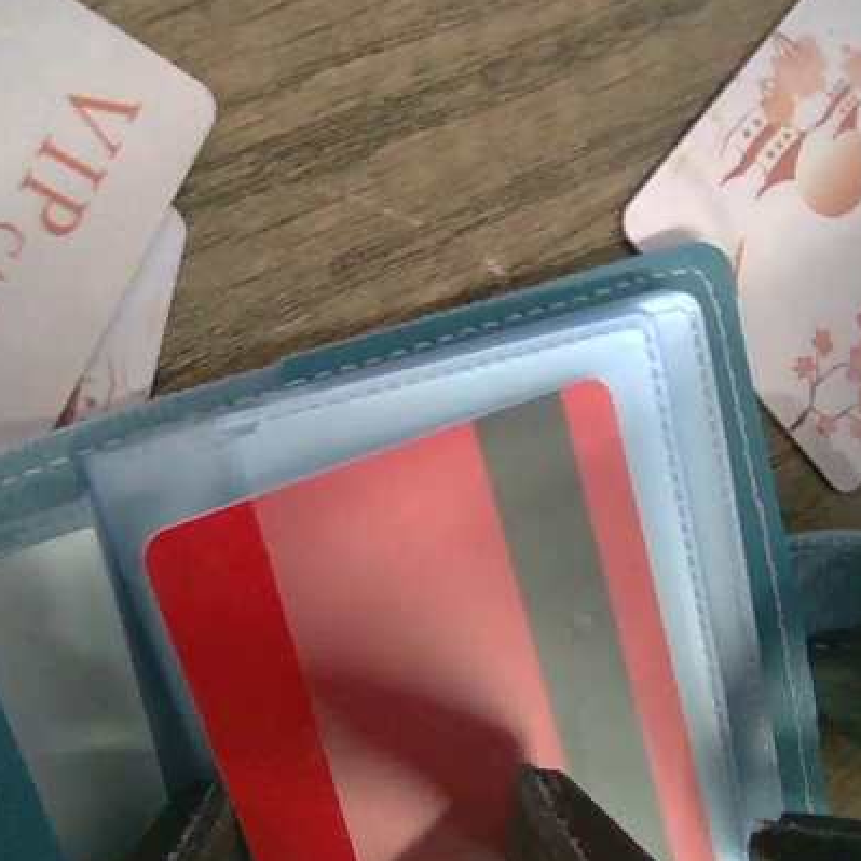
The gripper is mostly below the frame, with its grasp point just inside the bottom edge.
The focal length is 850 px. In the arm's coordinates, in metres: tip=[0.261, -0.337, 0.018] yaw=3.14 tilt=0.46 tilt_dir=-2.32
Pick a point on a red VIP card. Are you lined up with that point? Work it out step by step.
Red VIP card: pixel (393, 624)
Going straight down, the gripper lands at: (381, 822)
Error right in the image: about 0.001 m
Error up in the image: about 0.023 m
Image right, in the arm's axes = (cos(yaw), sin(yaw)) = (cos(3.14), sin(3.14)) = (-1.000, 0.002)
Image up, in the arm's axes = (-sin(yaw), cos(yaw)) = (-0.002, -1.000)
Move = error right * image right + error up * image up = 0.001 * (-1.000, 0.002) + 0.023 * (-0.002, -1.000) = (-0.001, -0.023) m
Target = tip + move = (0.261, -0.337) + (-0.001, -0.023) = (0.260, -0.360) m
Distance to move = sqrt((-0.001)^2 + (-0.023)^2) = 0.023 m
Lined up (within 0.02 m)? 0.023 >= 0.02, so no
